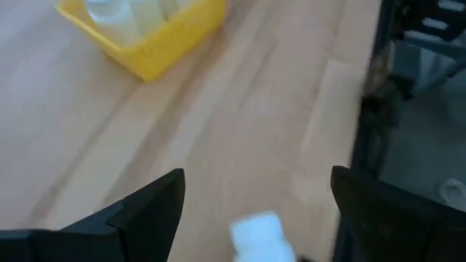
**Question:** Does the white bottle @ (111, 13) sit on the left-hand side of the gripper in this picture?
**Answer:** Yes

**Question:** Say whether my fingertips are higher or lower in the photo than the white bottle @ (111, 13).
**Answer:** Lower

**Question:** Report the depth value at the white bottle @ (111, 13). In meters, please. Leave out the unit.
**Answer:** 0.224

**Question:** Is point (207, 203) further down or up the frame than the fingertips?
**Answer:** Down

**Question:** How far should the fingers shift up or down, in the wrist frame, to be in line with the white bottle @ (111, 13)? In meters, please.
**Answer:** 0.087 up

